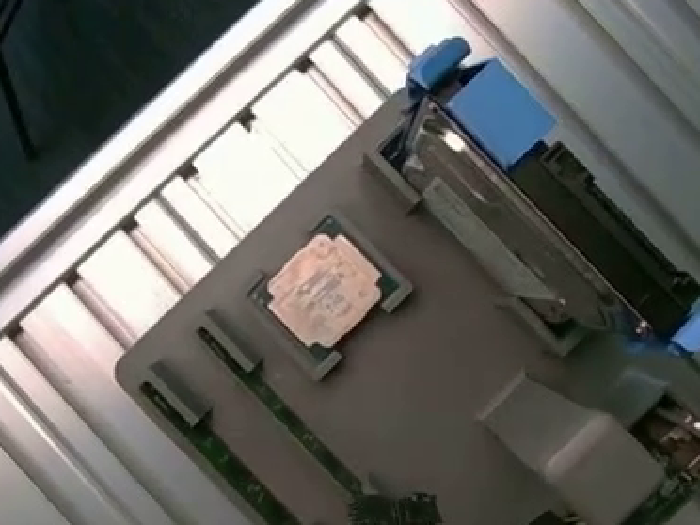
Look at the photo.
**Question:** If I'm looking through this camera, how far away is the point at (307, 6)? Answer in millimeters.
**Answer:** 376 millimetres

**Question:** Report the point-to-point distance between the point at (307, 6) and the point at (428, 59). Answer in millimeters.
**Answer:** 187 millimetres

**Question:** Quick one: depth of the point at (428, 59)? Answer in millimeters.
**Answer:** 210 millimetres

**Question:** Could you estimate how far the point at (136, 91) is from the camera? Answer in millimeters.
**Answer:** 1193 millimetres

